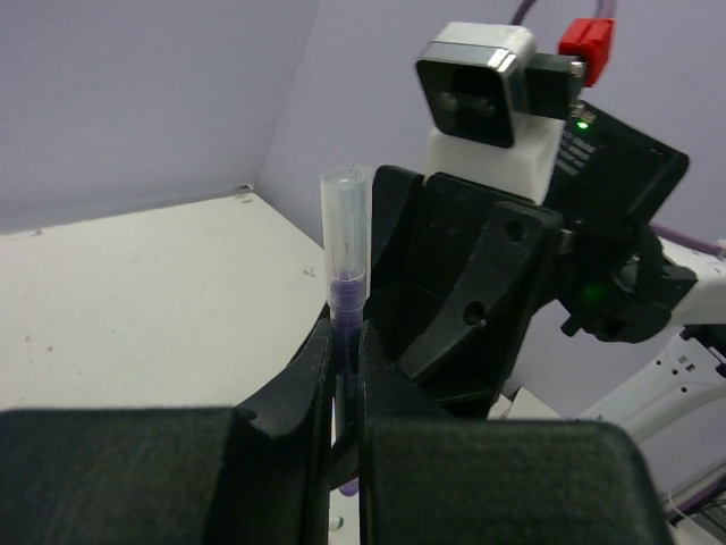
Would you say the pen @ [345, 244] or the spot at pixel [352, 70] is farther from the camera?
the spot at pixel [352, 70]
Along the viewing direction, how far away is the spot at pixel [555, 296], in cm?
24.8 centimeters
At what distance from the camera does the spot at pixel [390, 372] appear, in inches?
3.9 inches
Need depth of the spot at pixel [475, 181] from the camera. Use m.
0.193 meters
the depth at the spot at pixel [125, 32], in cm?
60.0 centimeters
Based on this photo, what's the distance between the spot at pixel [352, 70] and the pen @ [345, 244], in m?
0.834 meters
